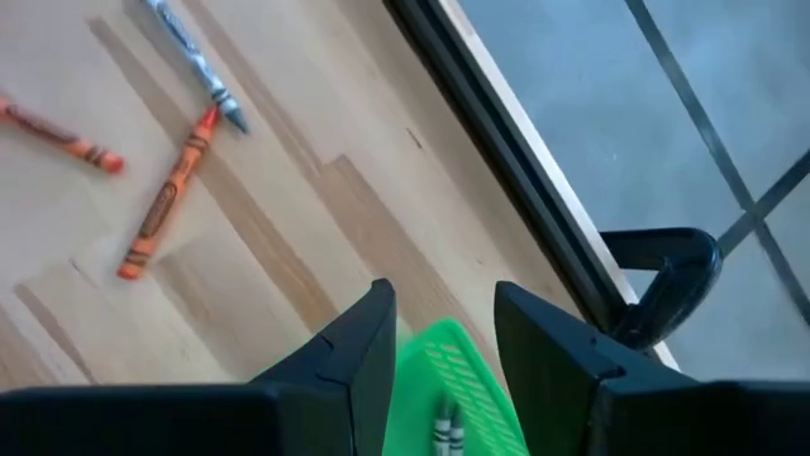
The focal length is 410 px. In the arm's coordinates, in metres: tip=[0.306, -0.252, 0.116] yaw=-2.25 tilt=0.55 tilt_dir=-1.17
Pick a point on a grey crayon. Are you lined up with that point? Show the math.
Grey crayon: pixel (443, 433)
Going straight down, the gripper lands at: (369, 286)
Gap right in the image ≈ 0.043 m
Gap up in the image ≈ -0.080 m
Image right, in the arm's axes = (cos(yaw), sin(yaw)) = (cos(-2.25), sin(-2.25)) = (-0.628, -0.778)
Image up, in the arm's axes = (-sin(yaw), cos(yaw)) = (0.778, -0.628)
Move = gap right × image right + gap up × image up = 0.043 × (-0.628, -0.778) + (-0.080) × (0.778, -0.628) = (-0.089, 0.017) m
Target = tip + move = (0.306, -0.252) + (-0.089, 0.017) = (0.217, -0.235) m
Distance to move = √((-0.089)² + 0.017²) = 0.091 m
Lined up (within 0.02 m)? 0.091 ≥ 0.02, so no
